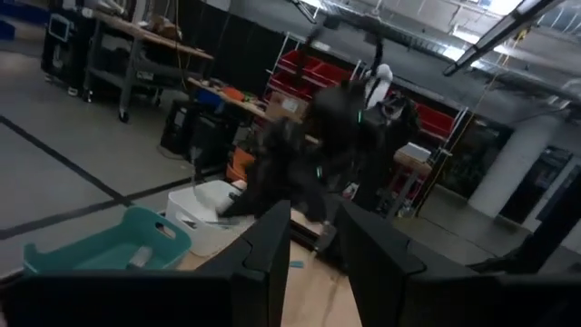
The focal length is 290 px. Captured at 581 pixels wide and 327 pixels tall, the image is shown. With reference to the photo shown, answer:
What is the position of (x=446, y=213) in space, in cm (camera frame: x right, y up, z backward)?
(265.1, -80.4, -503.7)

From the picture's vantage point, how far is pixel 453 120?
4067mm

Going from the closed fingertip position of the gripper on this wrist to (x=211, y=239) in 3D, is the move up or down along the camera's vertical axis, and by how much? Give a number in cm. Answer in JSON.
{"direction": "down", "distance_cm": 12.6}

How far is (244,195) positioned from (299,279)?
37.5 cm

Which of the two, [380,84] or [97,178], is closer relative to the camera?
[97,178]

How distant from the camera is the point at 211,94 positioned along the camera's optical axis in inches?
136.64

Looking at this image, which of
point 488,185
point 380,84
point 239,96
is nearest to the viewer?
point 380,84

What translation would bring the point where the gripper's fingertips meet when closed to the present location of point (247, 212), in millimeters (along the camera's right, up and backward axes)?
(-65, -37, -249)

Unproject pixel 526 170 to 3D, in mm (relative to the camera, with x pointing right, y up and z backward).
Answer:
(3671, -63, -4566)

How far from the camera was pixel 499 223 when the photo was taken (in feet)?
16.772

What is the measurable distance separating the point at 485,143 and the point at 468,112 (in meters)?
0.721

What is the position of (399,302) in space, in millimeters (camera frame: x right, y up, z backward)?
(22, -28, -61)

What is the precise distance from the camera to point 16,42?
445.9 centimetres

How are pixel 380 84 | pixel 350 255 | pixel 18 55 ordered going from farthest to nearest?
pixel 18 55, pixel 380 84, pixel 350 255

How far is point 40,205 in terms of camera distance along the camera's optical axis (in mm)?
1711

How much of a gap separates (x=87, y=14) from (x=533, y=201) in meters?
6.678

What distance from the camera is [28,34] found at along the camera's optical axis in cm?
457.6

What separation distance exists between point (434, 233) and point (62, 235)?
3.985 metres

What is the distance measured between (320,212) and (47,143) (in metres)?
2.872

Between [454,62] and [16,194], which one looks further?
[454,62]

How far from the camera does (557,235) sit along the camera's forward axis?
0.611 m

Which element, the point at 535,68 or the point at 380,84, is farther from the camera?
the point at 535,68

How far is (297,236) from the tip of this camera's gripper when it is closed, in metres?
0.711

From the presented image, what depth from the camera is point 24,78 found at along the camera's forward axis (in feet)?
11.039

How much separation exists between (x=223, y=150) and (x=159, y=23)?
79.23 inches

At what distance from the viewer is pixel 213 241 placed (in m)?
0.593

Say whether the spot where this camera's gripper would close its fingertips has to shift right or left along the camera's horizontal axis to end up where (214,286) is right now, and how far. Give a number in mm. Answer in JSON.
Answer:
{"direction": "left", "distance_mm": 19}
